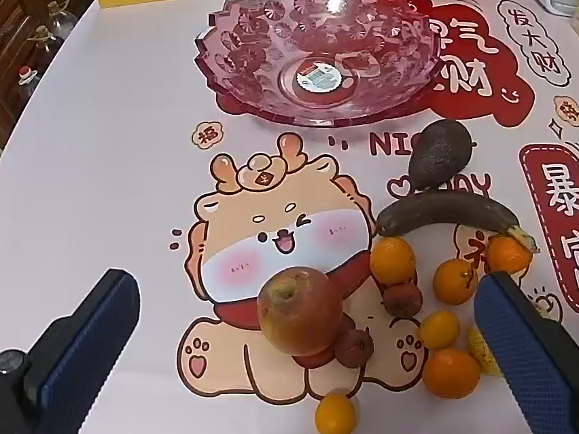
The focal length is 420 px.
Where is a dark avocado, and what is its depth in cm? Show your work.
Position in the image: (439, 151)
Opposite edges: (420, 131), (452, 177)
Apparent span = √((452 - 420)² + (177 - 131)²) = 56 px
Actual span ≈ 5.5 cm
Depth = focal length × actual span / apparent span = 420 × 5.5 / 56 = 41.2 cm
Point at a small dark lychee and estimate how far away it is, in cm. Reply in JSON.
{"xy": [354, 348], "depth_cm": 29.3}
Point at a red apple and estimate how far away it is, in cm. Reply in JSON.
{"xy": [300, 311], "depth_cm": 28.4}
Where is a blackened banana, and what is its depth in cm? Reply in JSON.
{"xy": [448, 212], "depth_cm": 36.4}
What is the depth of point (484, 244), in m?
0.372
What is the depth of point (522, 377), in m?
0.078
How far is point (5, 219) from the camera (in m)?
0.385
